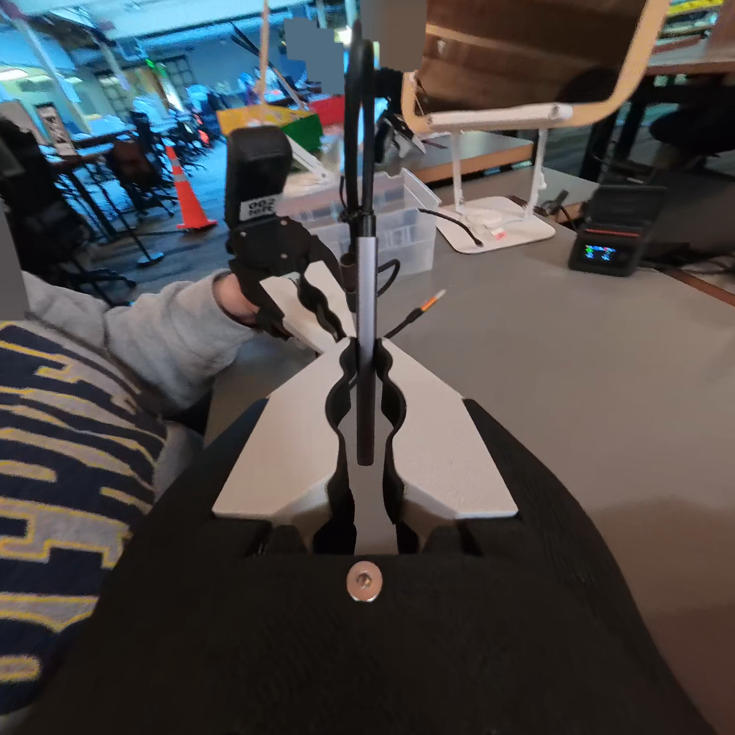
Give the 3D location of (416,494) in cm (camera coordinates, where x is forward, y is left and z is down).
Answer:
(6.8, -1.1, 2.8)

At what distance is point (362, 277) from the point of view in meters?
0.121

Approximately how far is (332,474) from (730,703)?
243 mm

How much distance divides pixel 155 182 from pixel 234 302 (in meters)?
4.577

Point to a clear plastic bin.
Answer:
[405,222]

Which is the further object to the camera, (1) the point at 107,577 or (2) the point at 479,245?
(2) the point at 479,245

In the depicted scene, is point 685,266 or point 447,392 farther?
point 685,266

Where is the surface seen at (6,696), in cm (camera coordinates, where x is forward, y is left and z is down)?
(14.3, 16.8, 15.3)

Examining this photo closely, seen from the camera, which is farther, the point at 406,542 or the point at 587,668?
the point at 406,542

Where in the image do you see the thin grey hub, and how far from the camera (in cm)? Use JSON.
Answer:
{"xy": [366, 286], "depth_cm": 12.2}

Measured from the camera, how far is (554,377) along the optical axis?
11.96 inches

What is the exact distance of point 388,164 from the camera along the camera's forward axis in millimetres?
816

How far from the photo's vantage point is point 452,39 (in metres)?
0.455

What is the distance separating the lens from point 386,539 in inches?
8.82

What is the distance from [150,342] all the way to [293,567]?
0.364 meters

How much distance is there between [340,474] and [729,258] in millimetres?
587

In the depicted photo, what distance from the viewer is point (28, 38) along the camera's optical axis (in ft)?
14.024

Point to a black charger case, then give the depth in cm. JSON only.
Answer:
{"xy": [608, 246], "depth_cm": 38.4}

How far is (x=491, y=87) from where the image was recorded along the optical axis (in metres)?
0.444

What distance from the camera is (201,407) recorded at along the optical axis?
402 millimetres
